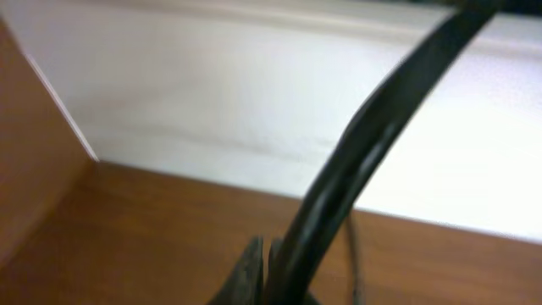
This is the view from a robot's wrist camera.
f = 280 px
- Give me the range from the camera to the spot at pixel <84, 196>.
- Its depth is about 54.0 cm.
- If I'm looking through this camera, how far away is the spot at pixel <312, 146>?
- Its depth is about 45.5 cm.
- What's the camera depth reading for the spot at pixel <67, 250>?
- Somewhere near 47.2 cm.
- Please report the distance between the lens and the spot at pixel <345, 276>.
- The depth is 48.0 cm.
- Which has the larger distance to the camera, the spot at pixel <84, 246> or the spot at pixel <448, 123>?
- It's the spot at pixel <84, 246>.
